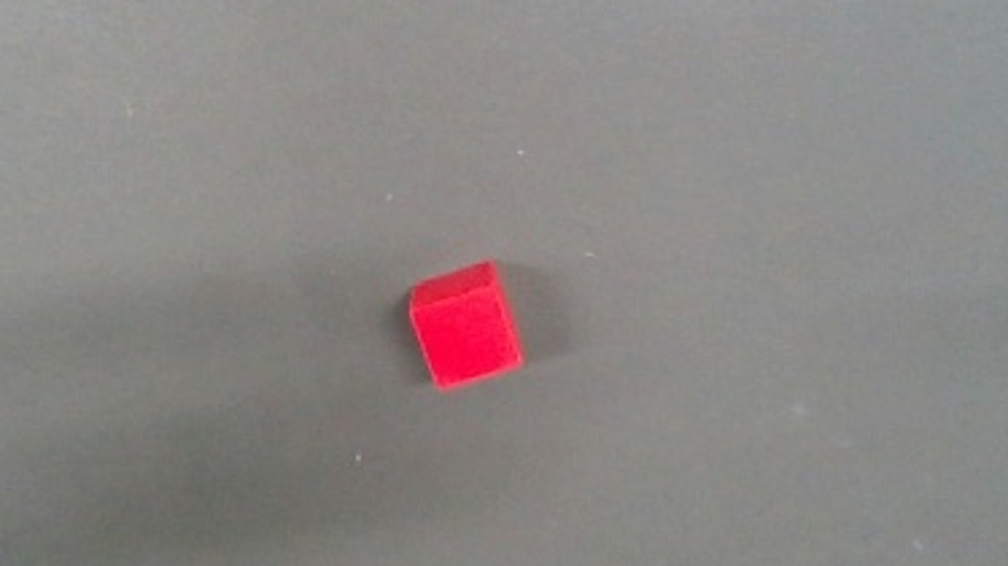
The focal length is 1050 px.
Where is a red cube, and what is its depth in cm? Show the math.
Position in the image: (459, 313)
Opposite edges: (447, 273), (482, 378)
Size in the image = √((482 − 447)² + (378 − 273)²) = 111 px
Actual size ≈ 4.4 cm
Depth = focal length × actual size ÷ size in the image = 1050 × 4.4 ÷ 111 = 41.6 cm
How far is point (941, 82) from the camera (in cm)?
40.2
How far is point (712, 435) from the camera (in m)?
0.443
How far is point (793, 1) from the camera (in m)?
0.397
